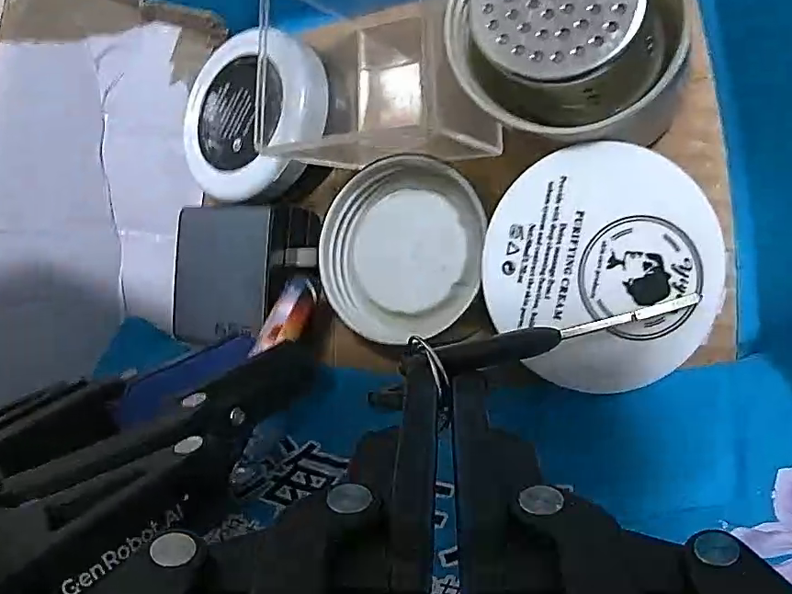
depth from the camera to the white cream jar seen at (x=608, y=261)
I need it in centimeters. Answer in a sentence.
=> The z-distance from the camera to the white cream jar seen at (x=608, y=261) is 13.7 cm.
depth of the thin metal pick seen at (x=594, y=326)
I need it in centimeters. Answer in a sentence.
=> The z-distance from the camera to the thin metal pick seen at (x=594, y=326) is 13.7 cm.
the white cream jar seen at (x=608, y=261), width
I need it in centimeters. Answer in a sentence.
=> The estimated width of the white cream jar seen at (x=608, y=261) is 5.5 cm.
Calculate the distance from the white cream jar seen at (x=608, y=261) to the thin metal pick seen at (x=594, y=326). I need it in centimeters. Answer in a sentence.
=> The distance separating the white cream jar seen at (x=608, y=261) and the thin metal pick seen at (x=594, y=326) is roughly 1.7 cm.
